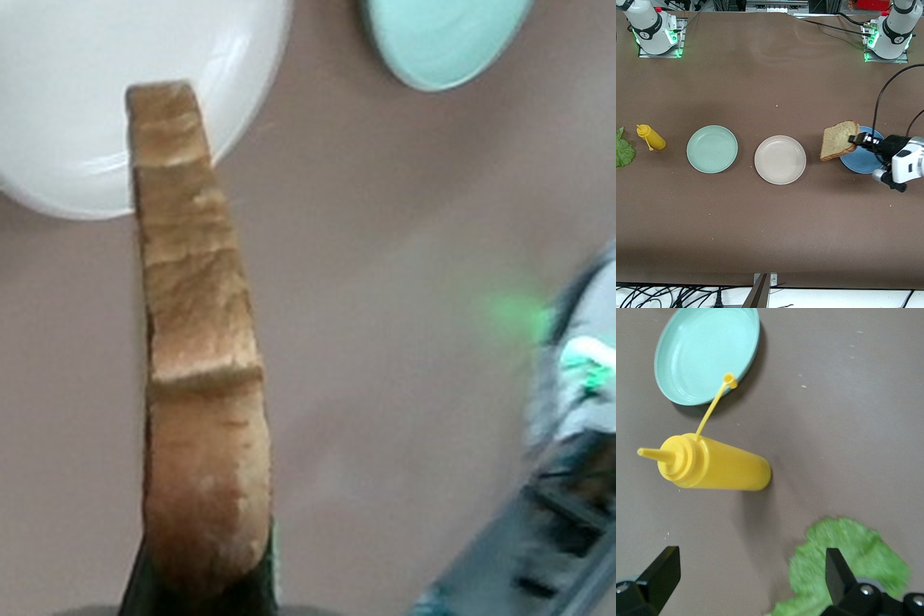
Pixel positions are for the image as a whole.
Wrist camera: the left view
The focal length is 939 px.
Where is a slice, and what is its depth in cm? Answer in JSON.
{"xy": [197, 349], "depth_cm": 14.4}
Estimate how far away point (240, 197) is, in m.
0.576
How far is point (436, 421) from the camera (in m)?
0.898
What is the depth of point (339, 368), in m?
0.731
